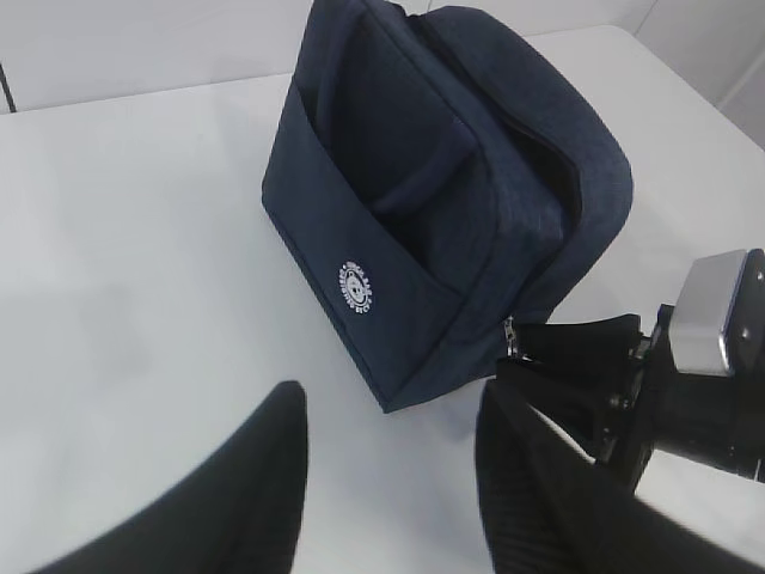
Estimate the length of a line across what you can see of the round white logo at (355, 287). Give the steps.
True size ≈ 3.3 cm
Edges: (344, 265), (367, 311)
Size in pixels = √((367 - 344)² + (311 - 265)²) = 51 px
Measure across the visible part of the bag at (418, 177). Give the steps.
True size ≈ 21.5 cm
Edges: (292, 252), (572, 87)
Size in pixels = √((572 - 292)² + (252 - 87)²) = 325 px
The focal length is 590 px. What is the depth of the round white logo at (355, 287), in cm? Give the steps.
Distance = focal length · true size / size in pixels = 590 · 3.3 / 51 = 38.2 cm
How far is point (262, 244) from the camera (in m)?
0.448
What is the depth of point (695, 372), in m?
0.238
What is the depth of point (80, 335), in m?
0.375
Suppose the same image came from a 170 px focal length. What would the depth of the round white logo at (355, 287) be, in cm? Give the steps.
Distance = focal length · true size / size in pixels = 170 · 3.3 / 51 = 11.0 cm
